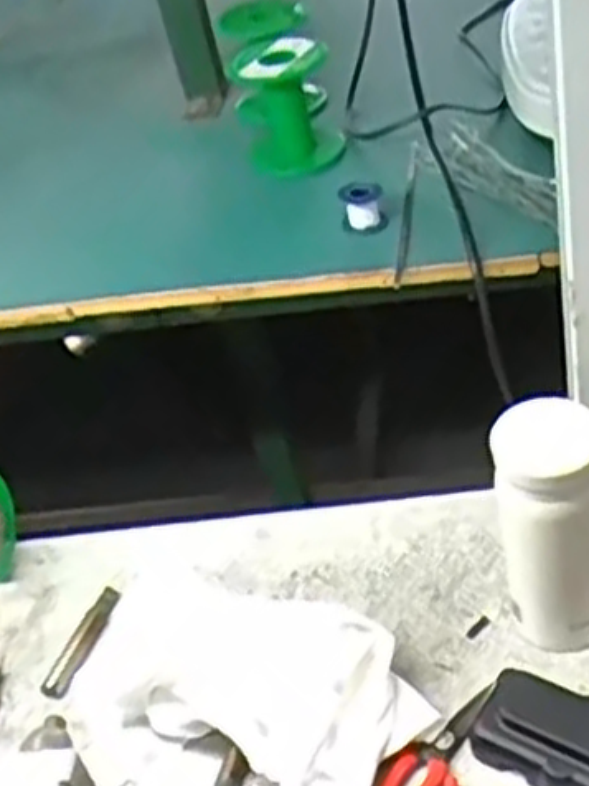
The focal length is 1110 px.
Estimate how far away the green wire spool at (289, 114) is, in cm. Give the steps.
Edges: (278, 37), (306, 174)
Real size ≈ 9.6 cm
Size in pixels = √((306 − 278)² + (174 − 37)²) = 140 px
Distance from the camera = focal length × real size ÷ size in pixels = 1110 × 9.6 ÷ 140 = 76.1 cm
